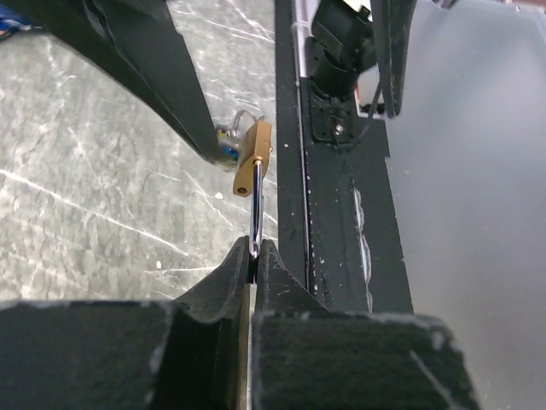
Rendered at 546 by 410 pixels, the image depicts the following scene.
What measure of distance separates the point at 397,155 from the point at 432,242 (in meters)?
0.130

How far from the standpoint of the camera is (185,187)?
0.406 m

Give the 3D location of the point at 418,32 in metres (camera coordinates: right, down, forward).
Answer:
(0.264, -0.315, 0.595)

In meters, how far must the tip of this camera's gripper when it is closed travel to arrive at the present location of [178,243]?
0.251

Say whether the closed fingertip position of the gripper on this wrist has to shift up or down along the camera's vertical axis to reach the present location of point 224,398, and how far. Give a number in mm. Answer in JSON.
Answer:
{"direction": "down", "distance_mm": 23}

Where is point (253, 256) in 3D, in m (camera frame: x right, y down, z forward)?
(-0.006, 0.018, 0.119)

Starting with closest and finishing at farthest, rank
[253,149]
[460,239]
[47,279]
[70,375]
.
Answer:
[70,375] < [253,149] < [47,279] < [460,239]

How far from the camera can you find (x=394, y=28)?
0.384 ft

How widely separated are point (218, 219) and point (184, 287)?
3.40 inches

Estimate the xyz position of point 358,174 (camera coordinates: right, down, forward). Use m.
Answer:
(0.117, -0.044, 0.448)

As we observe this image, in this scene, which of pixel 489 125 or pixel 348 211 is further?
pixel 489 125

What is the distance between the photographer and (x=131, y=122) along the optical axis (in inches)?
16.97

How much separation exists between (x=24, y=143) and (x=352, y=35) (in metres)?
0.406

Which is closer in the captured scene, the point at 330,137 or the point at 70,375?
the point at 70,375

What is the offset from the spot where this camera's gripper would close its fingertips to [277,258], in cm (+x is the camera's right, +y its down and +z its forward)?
(0.8, 0.0, -3.3)

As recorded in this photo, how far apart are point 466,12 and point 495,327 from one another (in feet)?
1.938

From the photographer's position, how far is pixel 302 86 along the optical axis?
0.497 meters

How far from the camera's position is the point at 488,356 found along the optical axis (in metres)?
0.378

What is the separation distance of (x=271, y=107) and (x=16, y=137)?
323 millimetres

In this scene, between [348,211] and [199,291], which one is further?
[348,211]

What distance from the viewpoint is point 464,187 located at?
0.470 meters

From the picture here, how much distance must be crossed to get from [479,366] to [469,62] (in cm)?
49.7

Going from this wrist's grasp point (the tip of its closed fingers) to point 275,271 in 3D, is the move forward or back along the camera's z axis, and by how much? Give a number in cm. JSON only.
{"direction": "back", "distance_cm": 4.6}

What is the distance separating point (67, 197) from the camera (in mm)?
379

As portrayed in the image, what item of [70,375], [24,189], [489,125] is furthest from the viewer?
[489,125]

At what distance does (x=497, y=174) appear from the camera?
0.491m

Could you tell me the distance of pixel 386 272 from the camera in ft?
1.308
